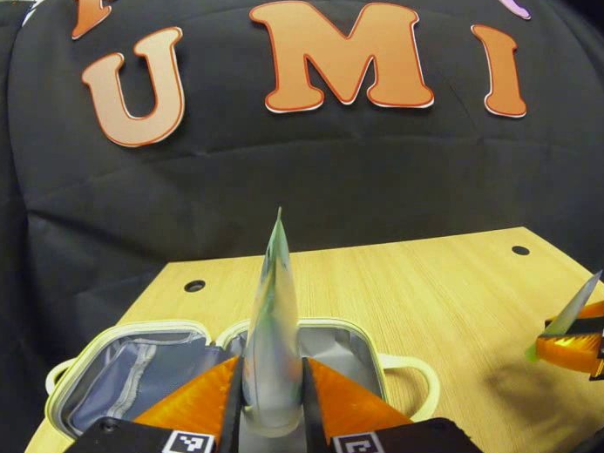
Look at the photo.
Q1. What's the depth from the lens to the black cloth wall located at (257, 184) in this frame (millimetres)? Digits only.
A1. 642

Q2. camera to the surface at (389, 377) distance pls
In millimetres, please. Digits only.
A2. 338

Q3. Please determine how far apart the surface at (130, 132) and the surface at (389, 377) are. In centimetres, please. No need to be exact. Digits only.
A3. 78

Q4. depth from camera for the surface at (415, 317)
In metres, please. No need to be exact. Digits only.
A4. 0.46

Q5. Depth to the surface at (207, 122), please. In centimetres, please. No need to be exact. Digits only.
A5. 56

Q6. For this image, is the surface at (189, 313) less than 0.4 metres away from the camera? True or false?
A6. false

